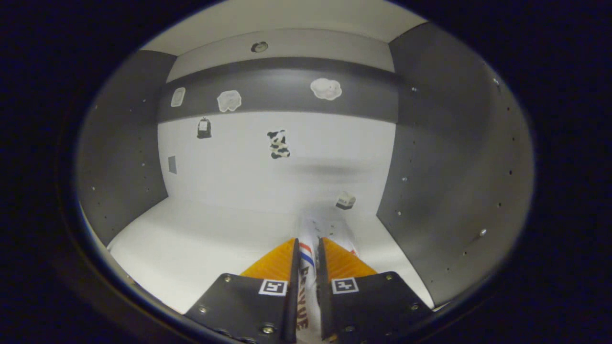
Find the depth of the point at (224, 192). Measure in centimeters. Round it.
27 cm.
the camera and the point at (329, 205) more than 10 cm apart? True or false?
True.
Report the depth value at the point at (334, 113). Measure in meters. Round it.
0.23 m.
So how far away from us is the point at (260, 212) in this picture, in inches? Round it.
11 in.
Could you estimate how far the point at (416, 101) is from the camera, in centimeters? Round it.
16 cm.
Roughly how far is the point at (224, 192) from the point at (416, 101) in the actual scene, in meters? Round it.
0.38 m.
